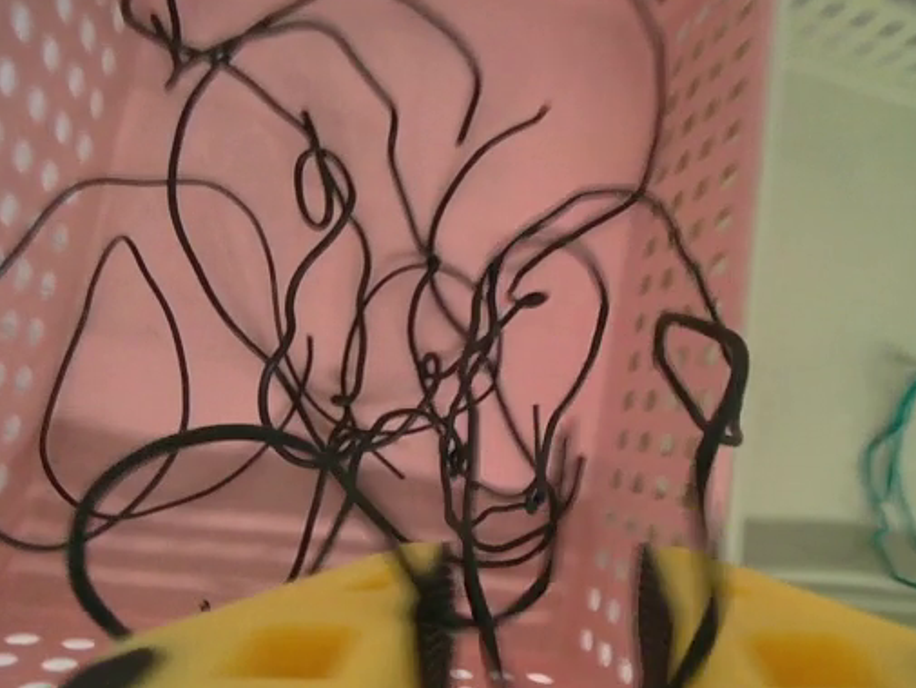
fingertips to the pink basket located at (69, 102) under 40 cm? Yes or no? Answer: Yes
